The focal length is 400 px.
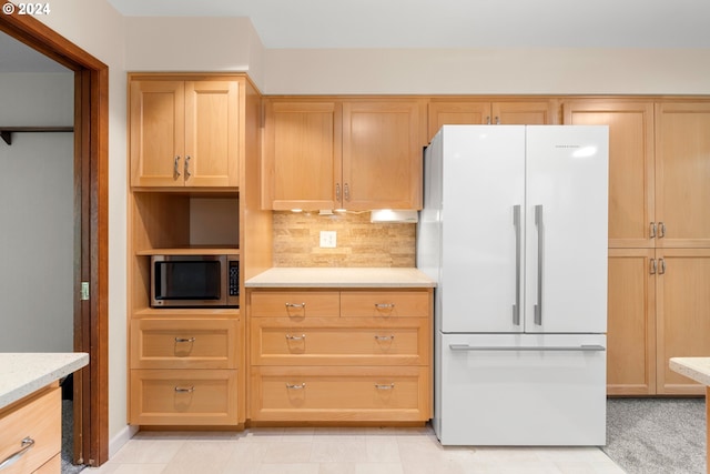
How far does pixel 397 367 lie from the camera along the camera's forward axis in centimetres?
230

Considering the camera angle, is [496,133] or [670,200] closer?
[496,133]

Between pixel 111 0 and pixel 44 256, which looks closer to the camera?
pixel 111 0

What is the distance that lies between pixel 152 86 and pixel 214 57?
389mm

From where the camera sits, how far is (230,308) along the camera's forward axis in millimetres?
2342

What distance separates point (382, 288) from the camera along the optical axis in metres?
2.30

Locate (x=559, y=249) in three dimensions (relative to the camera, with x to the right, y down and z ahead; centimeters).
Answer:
(108, 6, 211)

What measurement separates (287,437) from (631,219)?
8.45 feet

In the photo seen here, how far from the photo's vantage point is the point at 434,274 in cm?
237

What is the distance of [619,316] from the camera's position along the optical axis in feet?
8.66

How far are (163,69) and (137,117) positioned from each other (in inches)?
12.1

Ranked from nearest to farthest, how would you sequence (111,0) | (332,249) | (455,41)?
1. (111,0)
2. (455,41)
3. (332,249)

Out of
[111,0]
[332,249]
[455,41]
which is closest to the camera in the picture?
[111,0]

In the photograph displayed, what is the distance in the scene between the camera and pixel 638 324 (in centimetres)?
264

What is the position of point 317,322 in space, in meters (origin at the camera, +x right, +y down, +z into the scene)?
(-0.21, 0.49, 2.30)

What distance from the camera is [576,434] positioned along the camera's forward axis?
7.05ft

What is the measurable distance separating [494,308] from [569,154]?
2.95ft

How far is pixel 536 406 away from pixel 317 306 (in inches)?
51.3

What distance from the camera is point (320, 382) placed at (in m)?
2.30

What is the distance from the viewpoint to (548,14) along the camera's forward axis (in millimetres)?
2232

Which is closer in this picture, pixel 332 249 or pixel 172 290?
pixel 172 290

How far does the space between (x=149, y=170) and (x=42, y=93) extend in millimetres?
1219

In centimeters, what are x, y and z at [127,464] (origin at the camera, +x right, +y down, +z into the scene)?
(-117, 116, 205)
